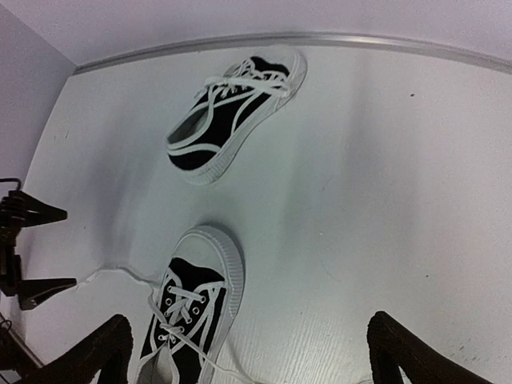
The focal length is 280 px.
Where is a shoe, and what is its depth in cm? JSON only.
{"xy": [235, 100], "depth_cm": 33.1}
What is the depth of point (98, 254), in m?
0.41
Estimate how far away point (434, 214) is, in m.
0.28
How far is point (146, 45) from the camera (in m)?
0.55
